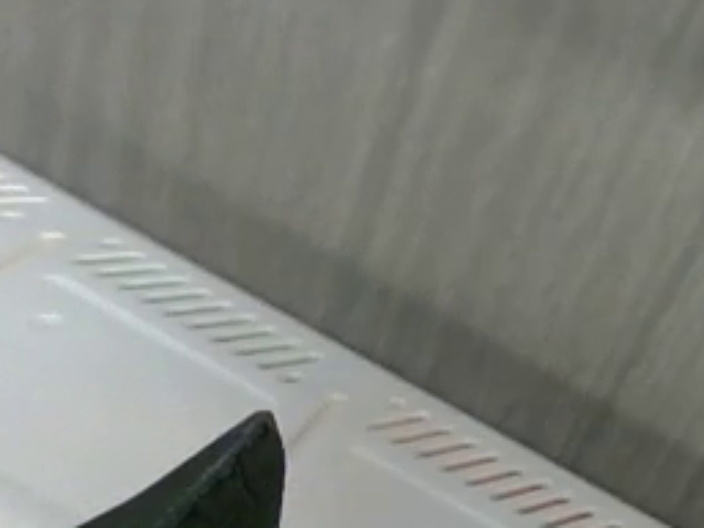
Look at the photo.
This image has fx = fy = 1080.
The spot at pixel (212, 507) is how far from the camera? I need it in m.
0.118m.
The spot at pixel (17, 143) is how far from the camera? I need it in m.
0.286m.
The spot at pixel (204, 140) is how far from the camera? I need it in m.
0.256m.
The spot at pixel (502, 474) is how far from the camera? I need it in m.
0.240m.
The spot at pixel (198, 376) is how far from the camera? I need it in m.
0.245m.
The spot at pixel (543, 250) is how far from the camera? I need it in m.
0.223m.
